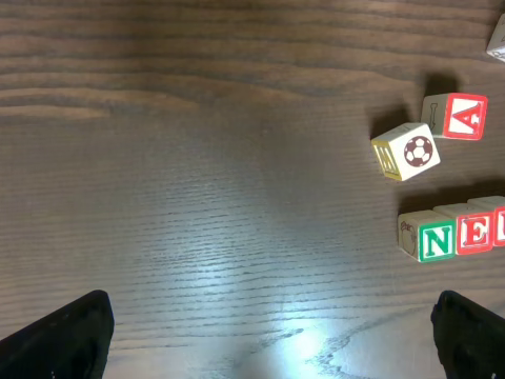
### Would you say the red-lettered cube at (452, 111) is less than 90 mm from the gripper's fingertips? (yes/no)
no

